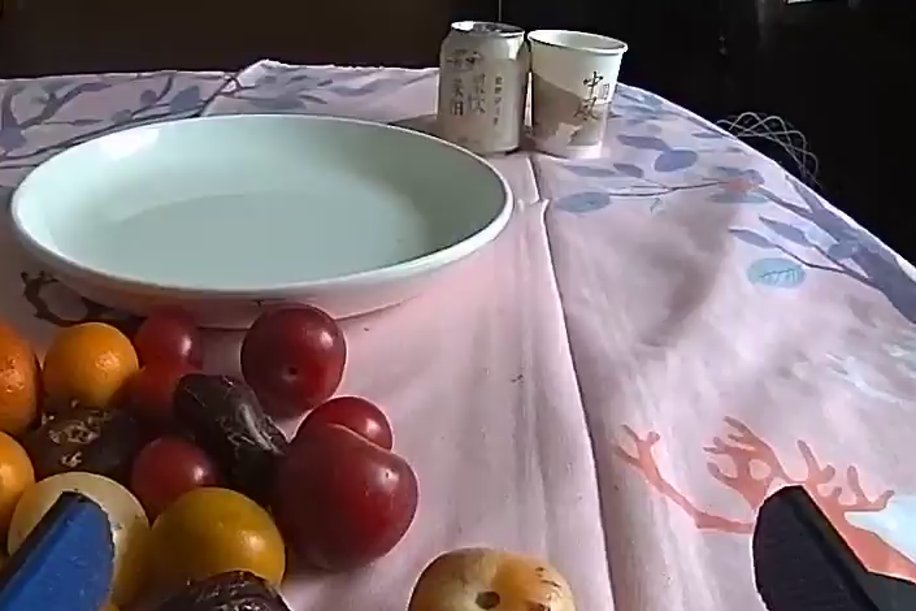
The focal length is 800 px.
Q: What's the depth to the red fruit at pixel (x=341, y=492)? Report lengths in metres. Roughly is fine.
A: The red fruit at pixel (x=341, y=492) sits about 0.21 m away.
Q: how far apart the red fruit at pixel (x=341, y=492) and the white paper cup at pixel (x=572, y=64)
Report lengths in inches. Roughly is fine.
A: Best guess: 16 in.
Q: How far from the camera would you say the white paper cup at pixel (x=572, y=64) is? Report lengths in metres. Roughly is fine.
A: I'd say 0.54 m.
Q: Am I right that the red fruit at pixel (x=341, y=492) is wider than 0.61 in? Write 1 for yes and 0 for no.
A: 1
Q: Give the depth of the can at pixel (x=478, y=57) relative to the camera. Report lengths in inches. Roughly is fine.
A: Its depth is about 21 in.
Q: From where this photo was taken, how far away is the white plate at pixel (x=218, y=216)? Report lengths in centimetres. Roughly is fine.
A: The camera is 43 cm from the white plate at pixel (x=218, y=216).
